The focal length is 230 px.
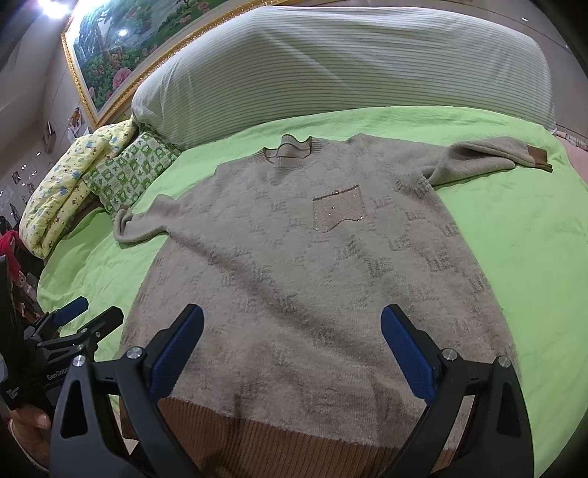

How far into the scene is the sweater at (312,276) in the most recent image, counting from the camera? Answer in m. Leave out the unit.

0.236

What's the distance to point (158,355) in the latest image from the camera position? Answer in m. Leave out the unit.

0.067

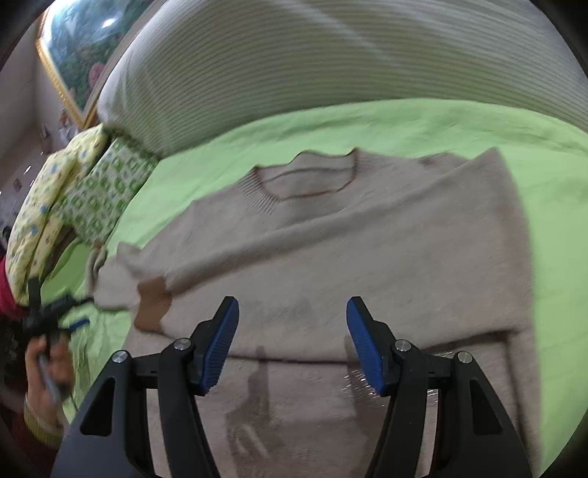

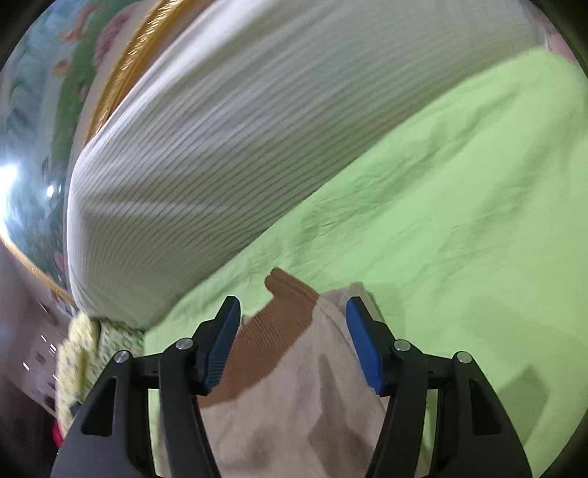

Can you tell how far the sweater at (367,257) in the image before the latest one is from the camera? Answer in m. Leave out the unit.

0.166

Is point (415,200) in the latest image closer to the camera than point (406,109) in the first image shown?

Yes.

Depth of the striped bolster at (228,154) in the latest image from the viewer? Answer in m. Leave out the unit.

0.235

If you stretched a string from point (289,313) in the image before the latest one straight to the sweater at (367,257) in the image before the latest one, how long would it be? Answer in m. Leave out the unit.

0.073

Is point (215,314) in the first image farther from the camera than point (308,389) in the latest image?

Yes.

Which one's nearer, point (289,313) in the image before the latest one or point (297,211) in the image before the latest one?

point (289,313) in the image before the latest one

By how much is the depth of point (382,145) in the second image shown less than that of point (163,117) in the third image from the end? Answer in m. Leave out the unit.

0.381

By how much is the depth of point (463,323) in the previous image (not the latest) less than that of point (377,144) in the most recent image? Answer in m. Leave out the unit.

0.116

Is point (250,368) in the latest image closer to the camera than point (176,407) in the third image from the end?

No.

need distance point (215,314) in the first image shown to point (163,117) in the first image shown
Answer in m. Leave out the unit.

0.734

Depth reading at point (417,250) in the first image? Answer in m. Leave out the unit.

0.206

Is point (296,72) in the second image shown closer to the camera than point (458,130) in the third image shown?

No.

